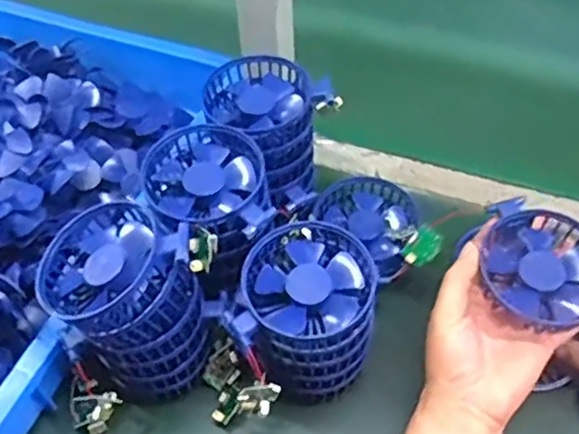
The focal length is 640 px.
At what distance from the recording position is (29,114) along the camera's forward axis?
0.602 metres

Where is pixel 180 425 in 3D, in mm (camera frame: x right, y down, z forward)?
(-86, 164, 502)

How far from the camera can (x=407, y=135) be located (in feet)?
2.581

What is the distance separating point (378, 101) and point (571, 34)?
10.44 inches

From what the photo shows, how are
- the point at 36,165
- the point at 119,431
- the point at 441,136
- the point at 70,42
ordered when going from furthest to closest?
the point at 441,136 > the point at 70,42 > the point at 36,165 > the point at 119,431

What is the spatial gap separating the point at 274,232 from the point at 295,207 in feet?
0.318

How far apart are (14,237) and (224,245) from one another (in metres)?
0.175

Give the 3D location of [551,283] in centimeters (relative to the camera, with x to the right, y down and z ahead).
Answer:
(18.2, 4.6, 45.3)

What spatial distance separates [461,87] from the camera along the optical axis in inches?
29.46

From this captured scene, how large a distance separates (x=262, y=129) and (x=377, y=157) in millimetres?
193

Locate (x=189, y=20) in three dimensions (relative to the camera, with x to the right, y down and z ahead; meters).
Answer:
(-0.130, -0.255, 0.829)

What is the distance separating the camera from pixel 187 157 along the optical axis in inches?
19.63

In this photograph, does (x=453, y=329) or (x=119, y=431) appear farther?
(x=119, y=431)

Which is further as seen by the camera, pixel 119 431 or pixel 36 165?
pixel 36 165

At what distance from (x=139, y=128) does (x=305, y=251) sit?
26.5 centimetres

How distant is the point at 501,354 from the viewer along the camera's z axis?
0.455 m

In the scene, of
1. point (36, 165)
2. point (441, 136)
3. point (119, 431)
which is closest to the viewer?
point (119, 431)

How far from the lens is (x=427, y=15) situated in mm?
830

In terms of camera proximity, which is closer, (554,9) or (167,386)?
(167,386)

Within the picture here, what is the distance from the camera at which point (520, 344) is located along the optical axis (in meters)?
0.459

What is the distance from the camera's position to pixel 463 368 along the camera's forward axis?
441 millimetres

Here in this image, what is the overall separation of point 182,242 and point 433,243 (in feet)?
0.705

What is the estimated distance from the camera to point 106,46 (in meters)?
0.672
